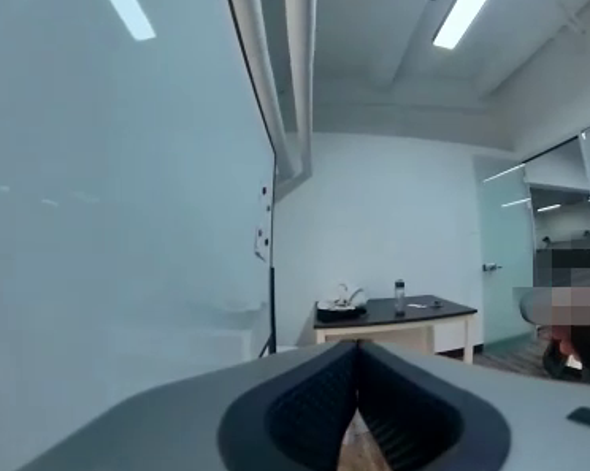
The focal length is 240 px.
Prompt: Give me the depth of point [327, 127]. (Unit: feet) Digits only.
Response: 8.0

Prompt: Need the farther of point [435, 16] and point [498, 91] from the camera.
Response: point [498, 91]

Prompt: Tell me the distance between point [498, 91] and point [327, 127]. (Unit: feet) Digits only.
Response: 8.7

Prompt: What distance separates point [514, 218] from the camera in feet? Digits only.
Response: 7.0

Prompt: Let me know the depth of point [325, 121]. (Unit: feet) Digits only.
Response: 8.0

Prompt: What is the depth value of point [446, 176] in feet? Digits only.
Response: 7.4

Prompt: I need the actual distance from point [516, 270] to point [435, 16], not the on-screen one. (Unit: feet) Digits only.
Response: 9.7

